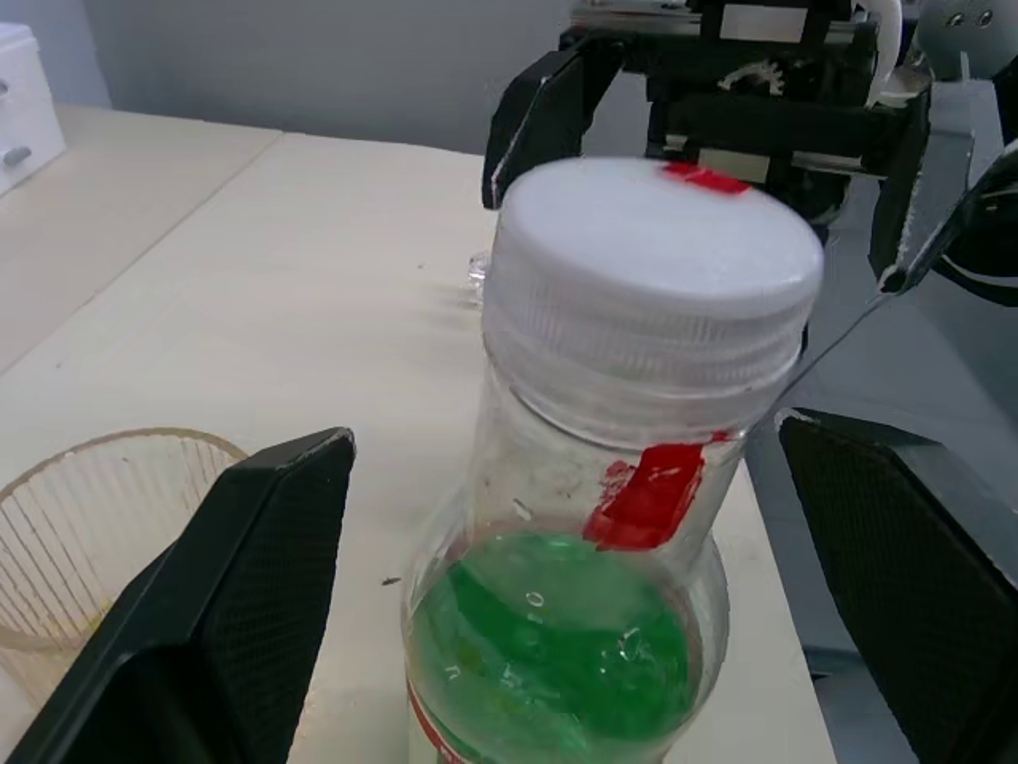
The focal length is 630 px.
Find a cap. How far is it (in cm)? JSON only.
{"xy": [652, 287], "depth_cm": 6.1}
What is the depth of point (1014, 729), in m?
0.057
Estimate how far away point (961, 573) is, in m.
0.062
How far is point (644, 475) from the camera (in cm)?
7.8
